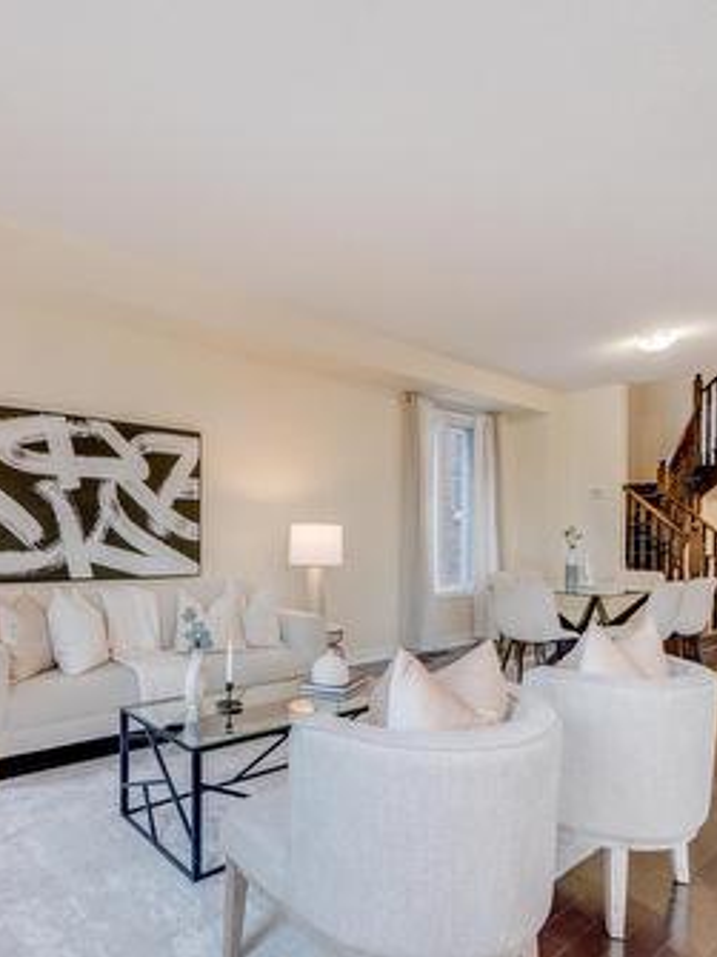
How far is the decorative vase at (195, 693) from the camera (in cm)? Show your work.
Opposite edges: (194, 649), (194, 725)
Actual span: about 31.2 cm
Span in pixels = 725 - 649 = 76 px
Focal length: about 660 px
Depth = focal length * actual span / span in pixels = 660 * 31.2 / 76 = 270.9 cm
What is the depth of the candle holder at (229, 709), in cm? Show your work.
Opposite edges: (227, 681), (228, 732)
Actual span: about 22.4 cm
Span in pixels = sqrt((228 - 227)^2 + (732 - 681)^2) = 51 px
Depth = focal length * actual span / span in pixels = 660 * 22.4 / 51 = 289.9 cm
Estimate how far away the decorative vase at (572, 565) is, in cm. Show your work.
Opposite edges: (575, 546), (572, 591)
Actual span: about 39.1 cm
Span in pixels = sqrt((575 - 572)^2 + (591 - 546)^2) = 45 px
Depth = focal length * actual span / span in pixels = 660 * 39.1 / 45 = 573.5 cm
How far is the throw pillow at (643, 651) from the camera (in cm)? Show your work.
Opposite edges: (639, 619), (660, 677)
Actual span: about 22.7 cm
Span in pixels = sqrt((660 - 639)^2 + (677 - 619)^2) = 62 px
Depth = focal length * actual span / span in pixels = 660 * 22.7 / 62 = 241.6 cm
